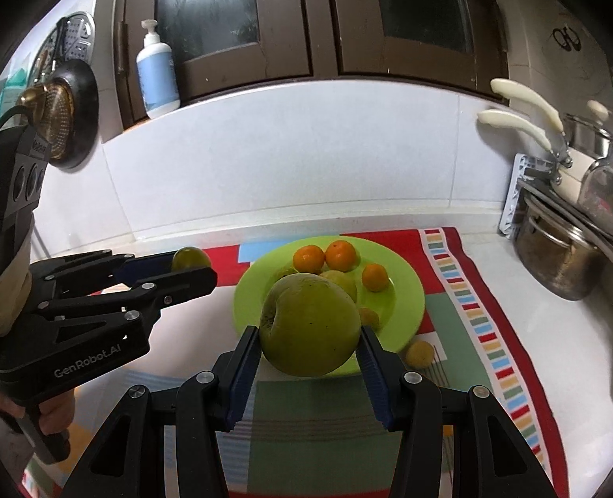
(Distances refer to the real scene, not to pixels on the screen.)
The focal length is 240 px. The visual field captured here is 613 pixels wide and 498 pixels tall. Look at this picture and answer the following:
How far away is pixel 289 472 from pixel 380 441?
0.252 feet

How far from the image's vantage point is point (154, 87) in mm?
257

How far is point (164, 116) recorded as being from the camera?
28.0 centimetres

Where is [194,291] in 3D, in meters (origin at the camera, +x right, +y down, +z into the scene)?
(-0.066, 0.024, 0.130)

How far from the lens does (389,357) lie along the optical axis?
8.3 centimetres

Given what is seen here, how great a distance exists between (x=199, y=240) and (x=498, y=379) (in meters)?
0.46

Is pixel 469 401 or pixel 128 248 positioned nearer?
pixel 469 401

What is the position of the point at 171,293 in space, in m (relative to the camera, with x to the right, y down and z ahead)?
(-0.072, 0.023, 0.114)

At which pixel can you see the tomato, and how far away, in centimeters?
[191, 257], 14.6 centimeters

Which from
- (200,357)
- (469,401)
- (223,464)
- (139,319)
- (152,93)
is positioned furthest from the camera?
(152,93)

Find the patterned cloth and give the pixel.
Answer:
(498,321)

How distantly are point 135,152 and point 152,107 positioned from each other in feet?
0.26

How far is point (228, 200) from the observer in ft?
1.20

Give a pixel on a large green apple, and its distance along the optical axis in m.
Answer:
(310, 323), 0.090 m

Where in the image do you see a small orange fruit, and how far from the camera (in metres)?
(420, 354), 0.186 metres

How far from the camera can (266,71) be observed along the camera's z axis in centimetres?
30.9

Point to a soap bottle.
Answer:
(157,73)

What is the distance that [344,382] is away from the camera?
194 mm

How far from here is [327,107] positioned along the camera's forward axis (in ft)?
0.95

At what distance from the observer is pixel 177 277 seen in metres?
0.12

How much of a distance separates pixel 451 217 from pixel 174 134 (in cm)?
46.3

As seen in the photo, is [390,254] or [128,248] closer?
[390,254]
